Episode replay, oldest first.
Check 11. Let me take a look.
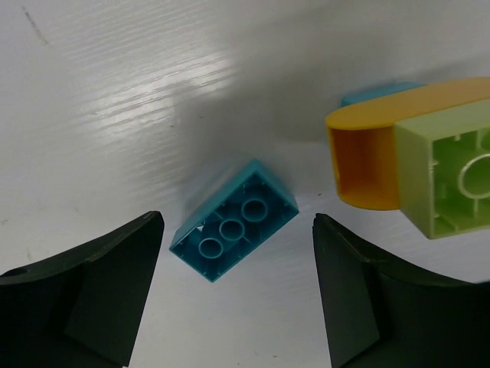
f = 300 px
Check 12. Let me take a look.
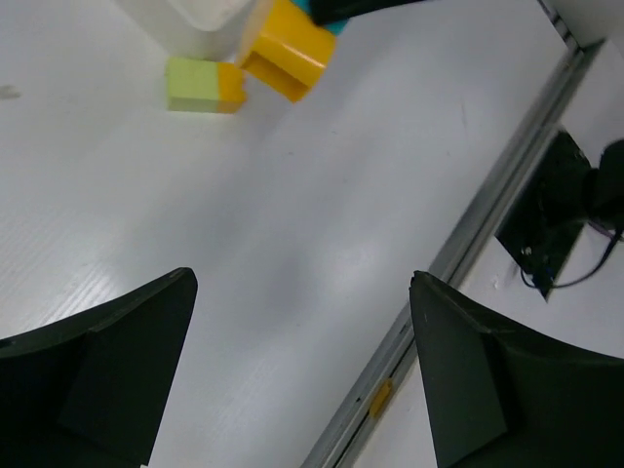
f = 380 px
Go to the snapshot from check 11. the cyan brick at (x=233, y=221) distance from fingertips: 0.007 metres
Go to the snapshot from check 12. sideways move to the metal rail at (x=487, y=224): 0.215 metres to the right
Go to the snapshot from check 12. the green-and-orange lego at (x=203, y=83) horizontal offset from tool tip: 0.082 metres to the left
